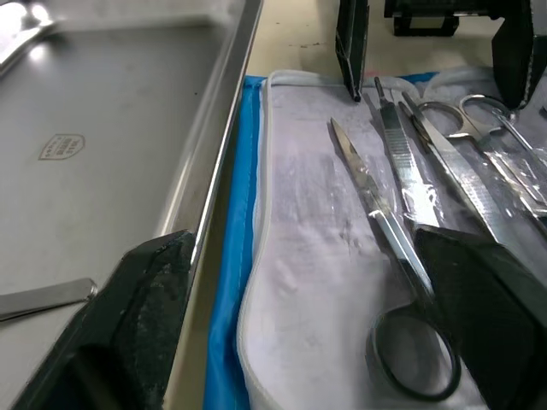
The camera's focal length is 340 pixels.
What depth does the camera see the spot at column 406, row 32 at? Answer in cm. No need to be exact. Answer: Looks like 21 cm.
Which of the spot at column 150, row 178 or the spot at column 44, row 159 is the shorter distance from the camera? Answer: Pretty sure it's the spot at column 150, row 178.
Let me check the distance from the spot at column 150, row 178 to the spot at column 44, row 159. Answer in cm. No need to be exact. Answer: Estimated: 8 cm.
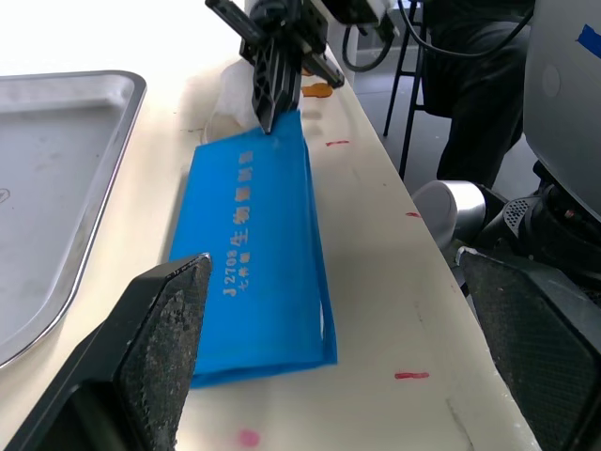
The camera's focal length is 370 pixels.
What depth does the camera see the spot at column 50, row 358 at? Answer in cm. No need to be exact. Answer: Looks like 18 cm.
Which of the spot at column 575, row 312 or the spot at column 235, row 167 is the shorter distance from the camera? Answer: Pretty sure it's the spot at column 575, row 312.
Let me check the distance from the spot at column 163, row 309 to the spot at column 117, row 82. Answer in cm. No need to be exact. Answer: Estimated: 35 cm.
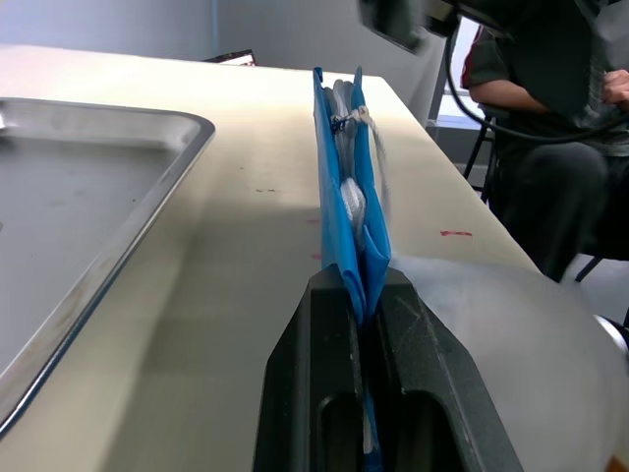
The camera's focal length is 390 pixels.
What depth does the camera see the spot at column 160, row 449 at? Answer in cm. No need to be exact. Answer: Looks like 11 cm.
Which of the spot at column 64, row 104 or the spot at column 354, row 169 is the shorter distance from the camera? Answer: Pretty sure it's the spot at column 354, row 169.
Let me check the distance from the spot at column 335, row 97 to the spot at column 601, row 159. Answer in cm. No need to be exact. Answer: Estimated: 96 cm.
